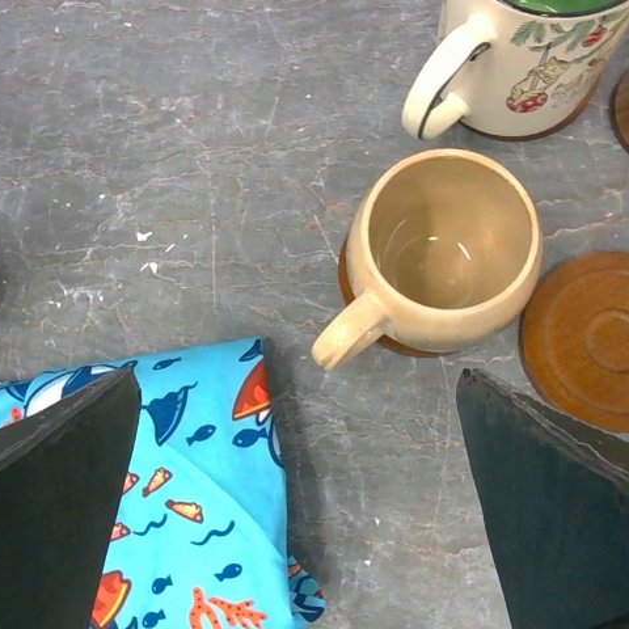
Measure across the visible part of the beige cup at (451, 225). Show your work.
Actual span ~ 10.1 cm
Opposite edges: (413, 348), (475, 153)
Span in the image = sqrt((475 - 413)**2 + (348 - 153)**2) = 205 px
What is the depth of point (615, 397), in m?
0.33
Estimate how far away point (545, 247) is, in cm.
36.1
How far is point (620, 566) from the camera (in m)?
0.07
